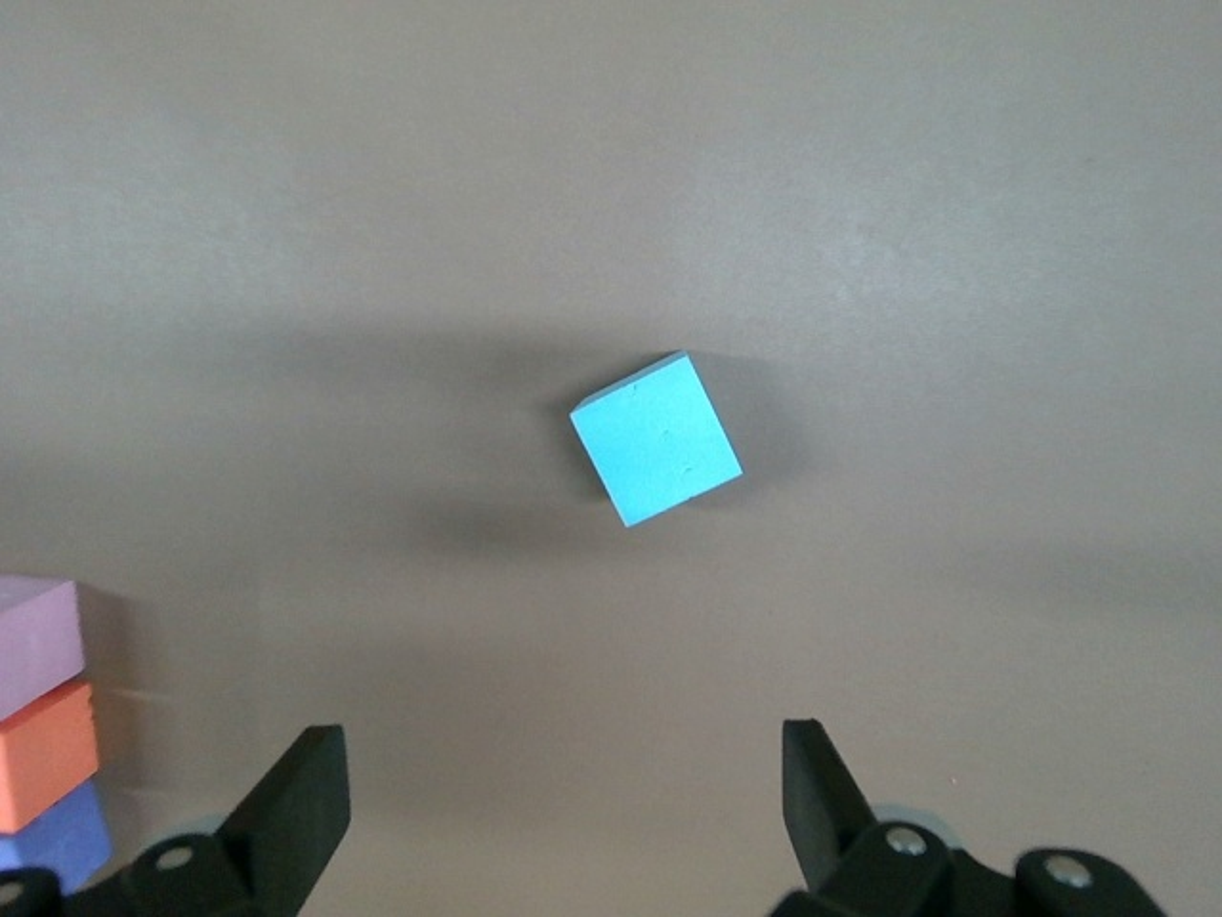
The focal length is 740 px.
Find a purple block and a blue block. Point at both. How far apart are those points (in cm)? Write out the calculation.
Purple block: pixel (41, 621), depth ≈ 42.2 cm
Blue block: pixel (652, 430), depth ≈ 32.9 cm
Offset across the image ≈ 36.3 cm
Depth offset = 42.2 - 32.9 = 9.3 cm
Total distance = √(offset across the image² + depth offset²) = √(36.3² + 9.3²) = 37.5 cm
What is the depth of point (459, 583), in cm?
42.0
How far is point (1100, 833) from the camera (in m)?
0.415
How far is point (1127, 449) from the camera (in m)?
0.372
